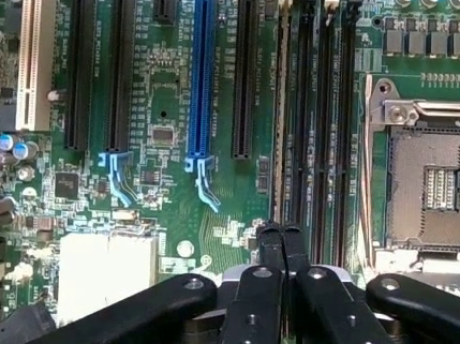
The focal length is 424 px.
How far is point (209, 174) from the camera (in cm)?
20.5
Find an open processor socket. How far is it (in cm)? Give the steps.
Location: (441, 182)
Edge pixels: (447, 272), (452, 102)
Size in pixels = √((452 − 447)² + (272 − 102)²) = 170 px
Real size ≈ 8.0 cm
Depth = focal length × real size ÷ size in pixels = 424 × 8.0 ÷ 170 = 20.0 cm
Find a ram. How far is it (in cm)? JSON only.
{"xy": [280, 106], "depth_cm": 20.3}
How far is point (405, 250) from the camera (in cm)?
19.8
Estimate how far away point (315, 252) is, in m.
0.20
